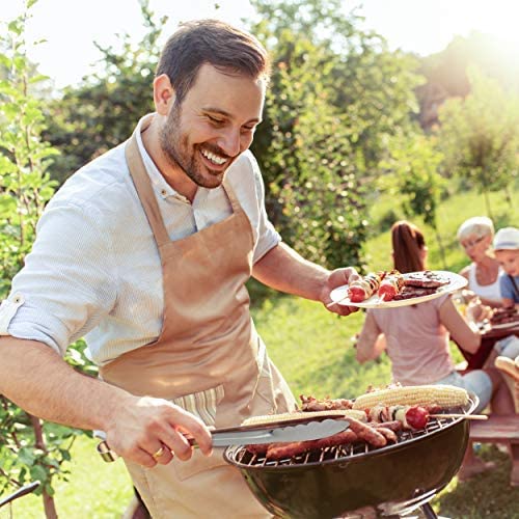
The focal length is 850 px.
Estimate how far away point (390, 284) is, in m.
2.764
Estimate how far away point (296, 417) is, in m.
2.080
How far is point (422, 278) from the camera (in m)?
2.848
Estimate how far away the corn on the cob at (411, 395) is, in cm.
237.9
